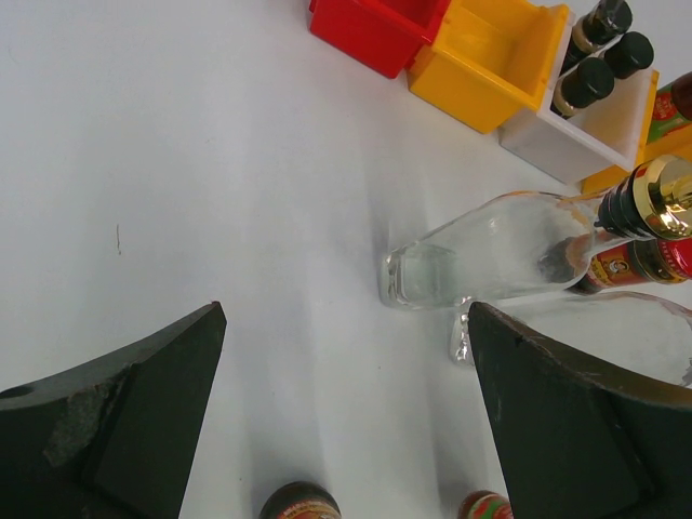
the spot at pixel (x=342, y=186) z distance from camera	40.9 cm.
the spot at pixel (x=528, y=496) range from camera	10.0 cm.
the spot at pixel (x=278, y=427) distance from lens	35.0 cm.
